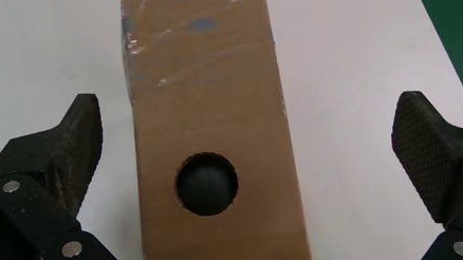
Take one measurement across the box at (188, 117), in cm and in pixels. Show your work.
True size ~ 4.8 cm
Endpoints: (133, 123), (285, 108)
Size in pixels = sqrt((285 - 133)**2 + (123 - 108)**2) = 153 px
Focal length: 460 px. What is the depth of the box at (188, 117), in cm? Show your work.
Distance from the camera = focal length * true size / size in pixels = 460 * 4.8 / 153 = 14.4 cm
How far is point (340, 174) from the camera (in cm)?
35.3
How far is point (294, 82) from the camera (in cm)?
37.0
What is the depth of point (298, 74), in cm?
37.3
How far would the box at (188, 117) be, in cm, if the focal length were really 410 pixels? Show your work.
Distance from the camera = focal length * true size / size in pixels = 410 * 4.8 / 153 = 12.9 cm
